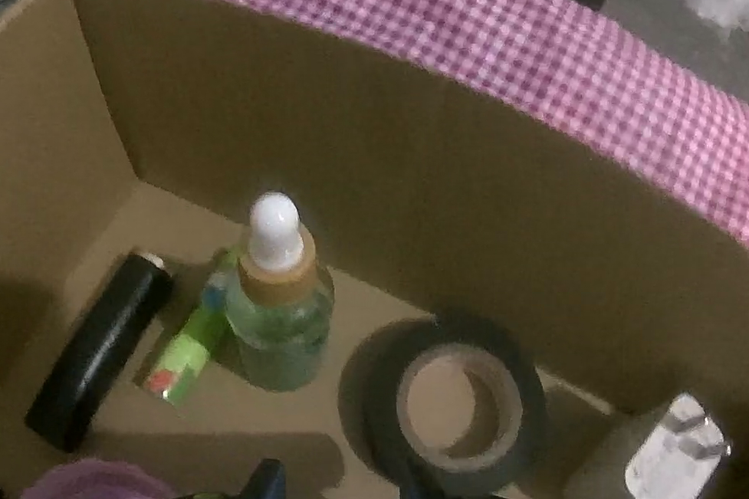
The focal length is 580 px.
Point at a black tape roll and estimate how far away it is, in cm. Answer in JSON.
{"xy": [473, 476], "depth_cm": 18.6}
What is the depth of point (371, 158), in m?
0.16
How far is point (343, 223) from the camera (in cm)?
19.3
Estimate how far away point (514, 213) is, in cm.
15.0
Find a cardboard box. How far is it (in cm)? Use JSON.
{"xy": [111, 116], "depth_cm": 18.7}
